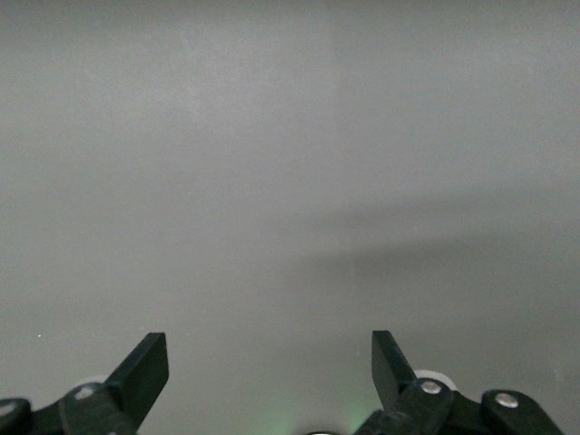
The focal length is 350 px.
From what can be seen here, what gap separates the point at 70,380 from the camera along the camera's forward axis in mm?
645

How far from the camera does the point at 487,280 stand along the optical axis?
0.59 m

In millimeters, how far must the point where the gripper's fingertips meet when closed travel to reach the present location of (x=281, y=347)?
488

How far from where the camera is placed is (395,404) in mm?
102

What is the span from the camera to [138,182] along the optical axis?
55.8 centimetres

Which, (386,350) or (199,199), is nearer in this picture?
(386,350)

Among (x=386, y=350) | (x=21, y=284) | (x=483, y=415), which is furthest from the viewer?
(x=21, y=284)

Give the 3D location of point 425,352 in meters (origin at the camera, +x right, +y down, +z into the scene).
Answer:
(0.237, 0.235, 0.624)

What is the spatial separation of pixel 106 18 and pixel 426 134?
1.641 feet

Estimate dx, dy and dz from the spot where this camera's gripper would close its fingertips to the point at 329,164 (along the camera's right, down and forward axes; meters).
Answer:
(0.067, -0.151, 0.384)

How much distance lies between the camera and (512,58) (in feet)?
1.67

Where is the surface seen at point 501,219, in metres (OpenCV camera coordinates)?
(0.339, -0.003, 0.566)

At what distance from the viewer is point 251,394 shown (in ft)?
2.13

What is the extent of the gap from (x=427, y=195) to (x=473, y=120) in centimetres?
13.1

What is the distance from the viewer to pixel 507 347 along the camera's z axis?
2.033 ft

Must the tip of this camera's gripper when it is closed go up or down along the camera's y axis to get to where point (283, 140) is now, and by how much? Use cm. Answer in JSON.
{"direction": "up", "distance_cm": 18.6}

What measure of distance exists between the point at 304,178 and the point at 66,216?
395 millimetres

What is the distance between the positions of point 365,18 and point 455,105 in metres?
0.18

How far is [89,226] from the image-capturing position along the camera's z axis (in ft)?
1.89

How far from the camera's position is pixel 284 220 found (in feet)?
1.87

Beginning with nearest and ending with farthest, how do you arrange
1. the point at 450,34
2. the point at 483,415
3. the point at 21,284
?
the point at 483,415, the point at 450,34, the point at 21,284

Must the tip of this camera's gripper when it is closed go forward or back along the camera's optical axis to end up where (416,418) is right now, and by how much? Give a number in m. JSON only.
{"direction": "back", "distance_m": 0.073}

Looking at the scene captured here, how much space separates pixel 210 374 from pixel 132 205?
0.33 metres

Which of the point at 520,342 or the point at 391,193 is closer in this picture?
the point at 391,193

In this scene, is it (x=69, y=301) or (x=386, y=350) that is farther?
(x=69, y=301)

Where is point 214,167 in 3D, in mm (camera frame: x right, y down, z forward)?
(-123, -85, 551)

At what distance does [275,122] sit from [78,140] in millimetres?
308
